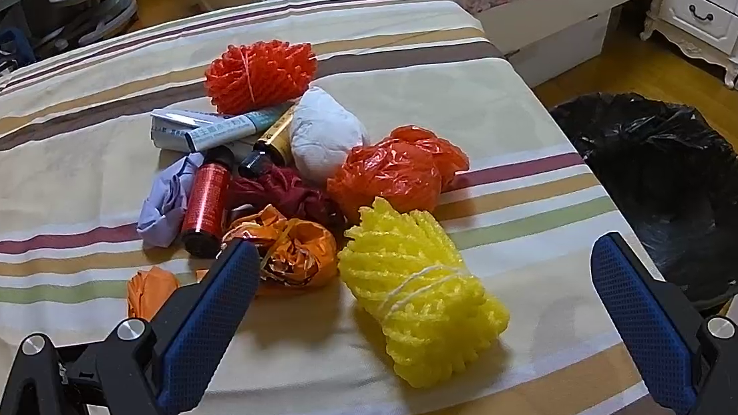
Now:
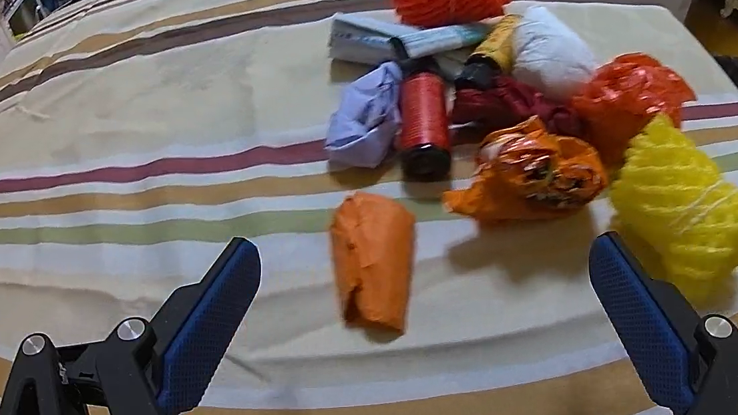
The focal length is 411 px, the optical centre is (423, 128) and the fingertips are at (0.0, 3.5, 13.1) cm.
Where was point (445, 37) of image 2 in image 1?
[236, 126]
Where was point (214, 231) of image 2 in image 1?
[66, 295]
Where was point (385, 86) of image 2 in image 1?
[180, 176]
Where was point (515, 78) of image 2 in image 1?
[292, 161]
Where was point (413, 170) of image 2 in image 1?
[191, 249]
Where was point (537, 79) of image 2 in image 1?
[302, 163]
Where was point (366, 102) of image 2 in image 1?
[164, 191]
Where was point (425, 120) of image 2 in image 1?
[200, 207]
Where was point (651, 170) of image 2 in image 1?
[359, 256]
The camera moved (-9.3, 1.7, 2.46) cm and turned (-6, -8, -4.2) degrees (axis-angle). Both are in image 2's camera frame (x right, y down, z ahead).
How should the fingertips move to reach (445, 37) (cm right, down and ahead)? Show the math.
Match in image 1: (236, 126)
Lens distortion: too large to triangulate
Estimated depth ≈ 22.3 cm
Right of the camera ≈ 1.2 cm
Down from the camera ≈ -5.1 cm
Offset = (right, down, depth) - fingertips = (1.2, -5.1, 22.3) - (0.0, 3.5, 13.1) = (1.2, -8.6, 9.2) cm
Between the fingers? no
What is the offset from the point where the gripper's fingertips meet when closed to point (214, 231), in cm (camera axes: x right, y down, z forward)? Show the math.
Match in image 1: (66, 295)
Lens distortion: too large to triangulate
Estimated depth ≈ 16.5 cm
Right of the camera ≈ -9.5 cm
Down from the camera ≈ 4.7 cm
Offset = (right, down, depth) - fingertips = (-9.5, 4.7, 16.5) - (0.0, 3.5, 13.1) = (-9.5, 1.2, 3.4) cm
Between the fingers? no
